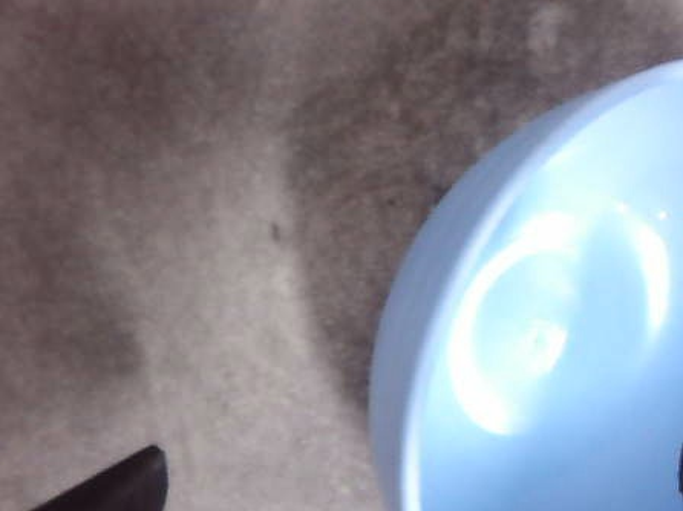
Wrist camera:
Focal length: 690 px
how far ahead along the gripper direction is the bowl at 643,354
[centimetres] 8 cm more.
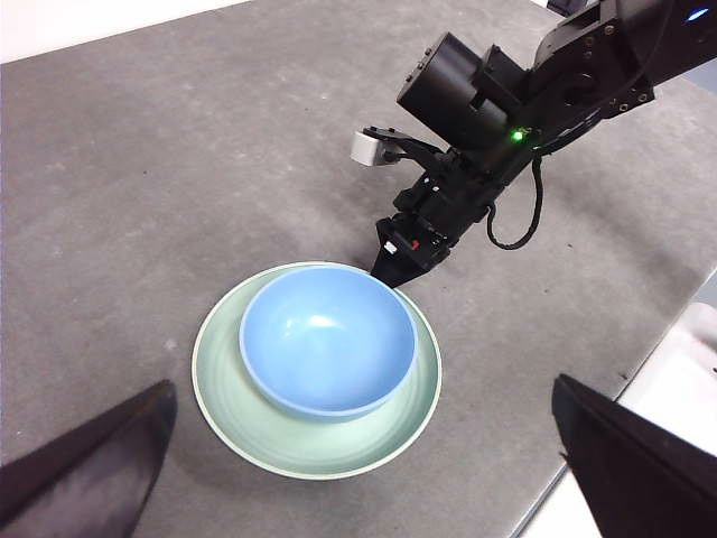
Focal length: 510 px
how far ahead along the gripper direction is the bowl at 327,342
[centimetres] 29 cm more.
